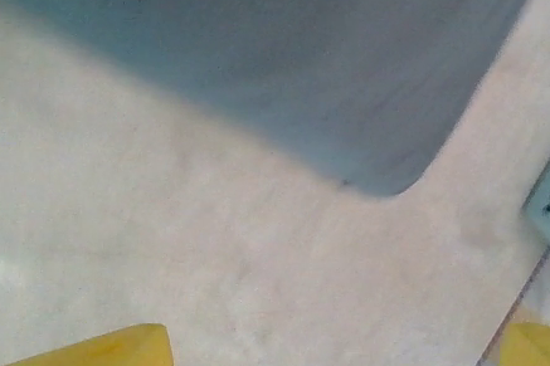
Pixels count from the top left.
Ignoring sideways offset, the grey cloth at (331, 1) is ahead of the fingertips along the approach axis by 15.6 cm.
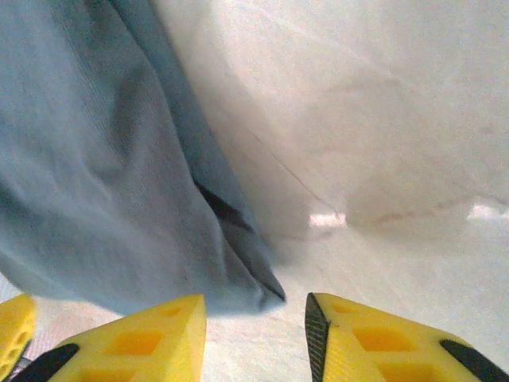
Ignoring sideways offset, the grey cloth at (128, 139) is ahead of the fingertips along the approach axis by 3.5 cm.
